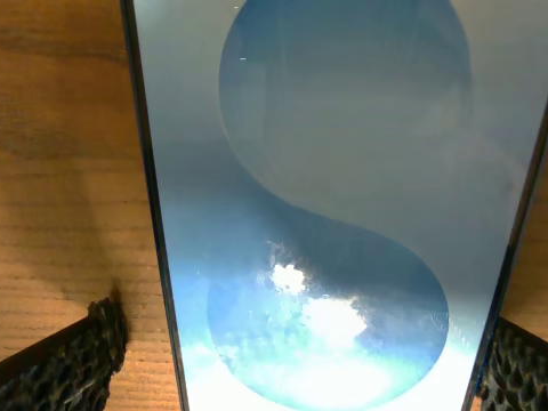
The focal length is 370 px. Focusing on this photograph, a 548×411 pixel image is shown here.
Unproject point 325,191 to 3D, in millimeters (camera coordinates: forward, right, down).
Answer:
(73, 10, -3)

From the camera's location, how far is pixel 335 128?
0.07m

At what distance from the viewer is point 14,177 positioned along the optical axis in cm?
8.6

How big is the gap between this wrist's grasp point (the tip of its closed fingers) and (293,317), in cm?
1.4

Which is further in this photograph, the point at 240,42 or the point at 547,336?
the point at 547,336

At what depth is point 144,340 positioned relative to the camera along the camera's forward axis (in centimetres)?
10.3

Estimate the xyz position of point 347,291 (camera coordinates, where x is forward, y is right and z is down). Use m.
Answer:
(0.080, 0.016, 0.019)

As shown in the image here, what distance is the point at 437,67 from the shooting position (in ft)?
0.21

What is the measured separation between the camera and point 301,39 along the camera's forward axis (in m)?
0.06

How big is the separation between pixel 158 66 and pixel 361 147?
0.131 feet

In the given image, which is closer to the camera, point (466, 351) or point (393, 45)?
point (393, 45)

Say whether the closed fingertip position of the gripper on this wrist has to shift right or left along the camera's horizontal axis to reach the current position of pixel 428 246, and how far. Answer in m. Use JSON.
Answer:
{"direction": "right", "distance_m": 0.028}

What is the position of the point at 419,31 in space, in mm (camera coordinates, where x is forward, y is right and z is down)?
(61, 25, -29)

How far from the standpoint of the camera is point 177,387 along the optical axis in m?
0.11

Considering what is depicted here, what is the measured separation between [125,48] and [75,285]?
0.198 feet

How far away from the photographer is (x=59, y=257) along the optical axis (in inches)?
3.70

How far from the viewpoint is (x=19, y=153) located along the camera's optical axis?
0.08 metres

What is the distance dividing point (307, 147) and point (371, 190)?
1.5 centimetres

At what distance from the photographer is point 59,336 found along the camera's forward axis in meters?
0.08

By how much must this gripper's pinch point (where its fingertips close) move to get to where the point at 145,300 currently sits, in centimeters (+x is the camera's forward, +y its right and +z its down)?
(0.2, -3.8, -0.9)

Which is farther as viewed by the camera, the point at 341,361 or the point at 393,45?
the point at 341,361

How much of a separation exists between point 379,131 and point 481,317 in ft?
0.17

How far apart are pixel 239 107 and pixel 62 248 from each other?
0.192ft
